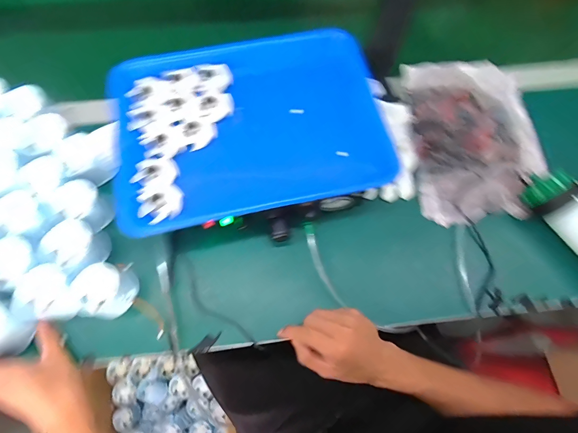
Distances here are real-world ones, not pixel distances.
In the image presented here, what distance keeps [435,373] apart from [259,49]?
1.561 ft

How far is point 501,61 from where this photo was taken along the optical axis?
52.16 inches

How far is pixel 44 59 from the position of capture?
71.7 centimetres

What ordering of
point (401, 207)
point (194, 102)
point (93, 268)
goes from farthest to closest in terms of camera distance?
point (401, 207)
point (194, 102)
point (93, 268)

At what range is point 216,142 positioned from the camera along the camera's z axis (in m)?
0.416

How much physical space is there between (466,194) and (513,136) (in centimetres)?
13.8

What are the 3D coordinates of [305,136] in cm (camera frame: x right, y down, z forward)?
(2.2, -10.9, 43.1)

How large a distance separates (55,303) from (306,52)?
0.448 meters

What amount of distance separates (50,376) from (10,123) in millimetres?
339

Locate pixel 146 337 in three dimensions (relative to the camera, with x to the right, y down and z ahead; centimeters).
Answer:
(-18.5, 15.8, 41.1)

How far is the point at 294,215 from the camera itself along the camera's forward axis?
0.422 meters

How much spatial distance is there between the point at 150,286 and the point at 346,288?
0.261 metres

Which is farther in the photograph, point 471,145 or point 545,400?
point 471,145

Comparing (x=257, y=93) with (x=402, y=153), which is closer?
(x=257, y=93)

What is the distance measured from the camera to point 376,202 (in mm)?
466

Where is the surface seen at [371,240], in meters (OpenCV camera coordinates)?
(0.121, 0.034, 0.459)

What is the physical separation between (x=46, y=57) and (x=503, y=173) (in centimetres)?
95.6

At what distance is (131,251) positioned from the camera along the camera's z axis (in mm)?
430

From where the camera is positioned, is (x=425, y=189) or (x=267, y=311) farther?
(x=425, y=189)

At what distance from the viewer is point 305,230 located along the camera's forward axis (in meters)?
0.426

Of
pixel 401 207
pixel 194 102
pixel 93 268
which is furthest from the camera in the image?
pixel 401 207

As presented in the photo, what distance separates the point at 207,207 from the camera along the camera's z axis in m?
0.390

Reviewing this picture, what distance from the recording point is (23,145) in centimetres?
42.3
